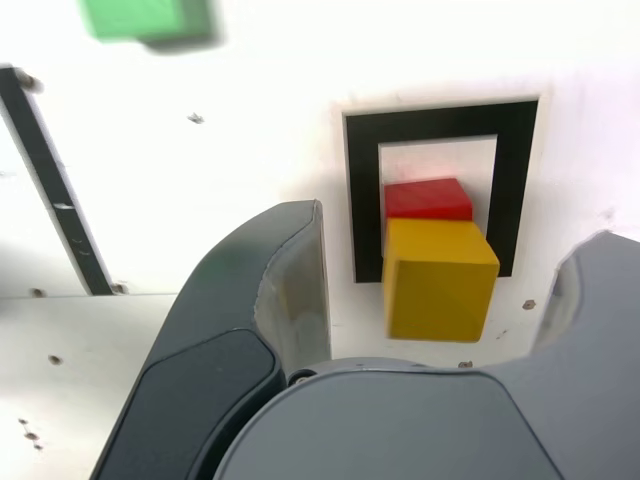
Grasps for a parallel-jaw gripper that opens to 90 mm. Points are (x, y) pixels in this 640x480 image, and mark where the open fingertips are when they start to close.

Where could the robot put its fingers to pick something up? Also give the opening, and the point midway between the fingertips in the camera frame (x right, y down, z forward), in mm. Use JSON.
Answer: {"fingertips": [[341, 250], [516, 268]], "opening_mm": 84, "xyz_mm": [53, 9, 186]}

